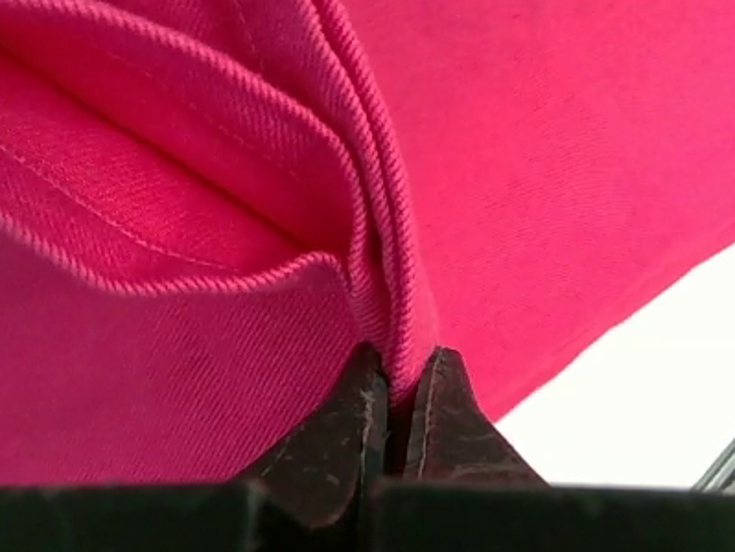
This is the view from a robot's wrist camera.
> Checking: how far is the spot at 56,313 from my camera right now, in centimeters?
22.4 cm
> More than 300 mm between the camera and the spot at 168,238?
No
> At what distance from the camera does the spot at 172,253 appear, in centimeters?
18.5 cm
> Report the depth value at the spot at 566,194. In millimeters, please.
331 mm
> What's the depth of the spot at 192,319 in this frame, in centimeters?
21.6 cm
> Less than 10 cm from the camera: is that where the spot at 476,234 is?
No
